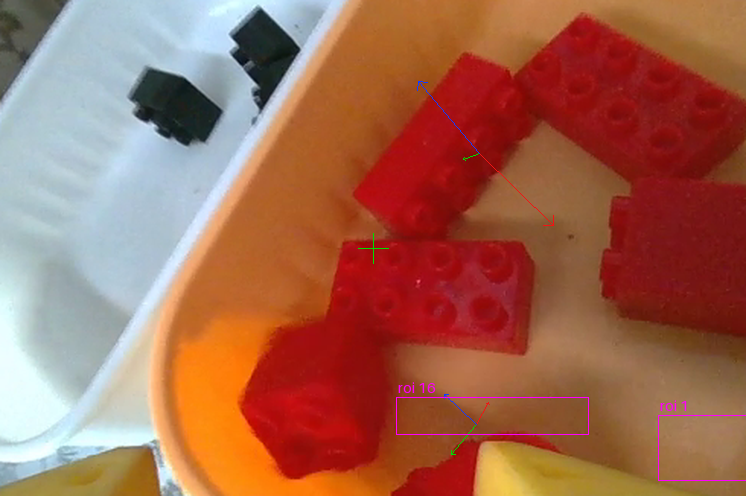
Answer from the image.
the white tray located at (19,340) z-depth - 0.294 meters
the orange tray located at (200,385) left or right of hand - left
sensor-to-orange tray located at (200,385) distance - 0.183 meters
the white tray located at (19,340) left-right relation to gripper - left
